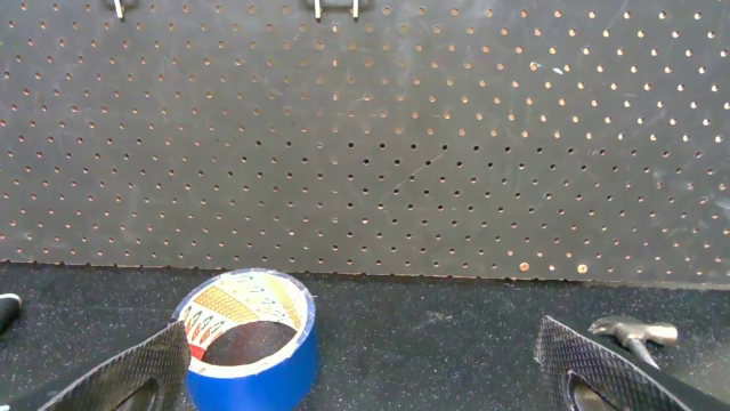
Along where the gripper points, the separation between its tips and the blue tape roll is 0.060 metres.
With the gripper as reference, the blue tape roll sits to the left.
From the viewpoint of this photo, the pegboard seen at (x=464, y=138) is 0.298 metres away.
